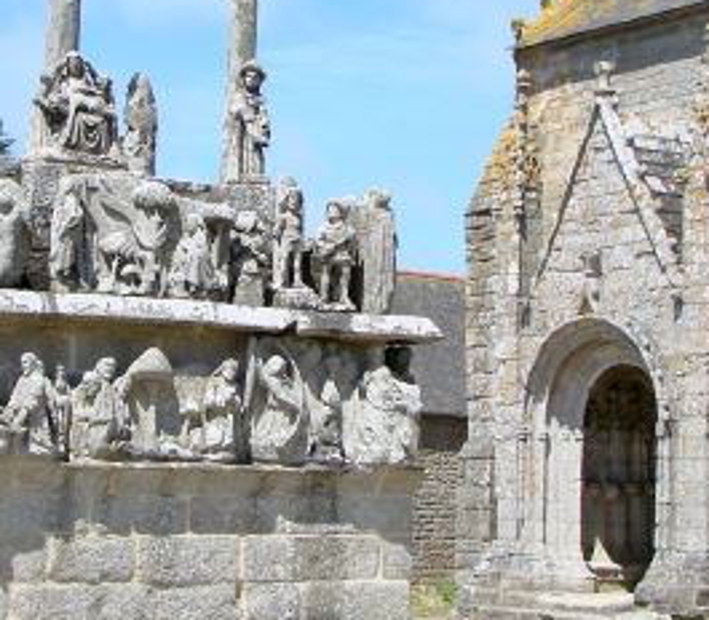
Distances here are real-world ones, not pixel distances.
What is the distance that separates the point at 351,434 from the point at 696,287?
9.94 meters

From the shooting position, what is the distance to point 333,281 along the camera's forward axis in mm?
11496

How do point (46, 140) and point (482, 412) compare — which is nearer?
point (46, 140)

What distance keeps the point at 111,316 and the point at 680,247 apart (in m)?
11.3

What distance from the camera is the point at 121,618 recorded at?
35.0ft

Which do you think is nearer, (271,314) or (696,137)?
(271,314)

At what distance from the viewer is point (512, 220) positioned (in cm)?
2297

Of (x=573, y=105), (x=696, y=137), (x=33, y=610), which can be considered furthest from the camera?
(x=573, y=105)

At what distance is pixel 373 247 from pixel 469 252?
13.7m

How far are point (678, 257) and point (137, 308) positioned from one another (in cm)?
1112

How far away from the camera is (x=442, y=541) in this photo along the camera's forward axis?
30.6 metres

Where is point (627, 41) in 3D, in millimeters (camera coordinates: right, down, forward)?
(3251, -3203, 24970)

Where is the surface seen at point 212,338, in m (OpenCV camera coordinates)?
(-0.75, 0.15, 11.10)

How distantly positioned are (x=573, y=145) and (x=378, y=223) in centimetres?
1387

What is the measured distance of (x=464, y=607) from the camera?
2162 centimetres

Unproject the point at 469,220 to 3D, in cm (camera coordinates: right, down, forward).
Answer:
(139, -109, 2544)

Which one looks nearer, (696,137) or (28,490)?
(28,490)

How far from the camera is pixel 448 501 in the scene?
101ft

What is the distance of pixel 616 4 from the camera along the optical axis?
25435 millimetres

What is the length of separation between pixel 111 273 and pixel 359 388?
5.30 feet

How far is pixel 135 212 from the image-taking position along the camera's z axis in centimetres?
1094

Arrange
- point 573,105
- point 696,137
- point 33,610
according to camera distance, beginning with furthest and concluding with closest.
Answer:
point 573,105 > point 696,137 > point 33,610

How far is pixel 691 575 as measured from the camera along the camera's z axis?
20342 mm
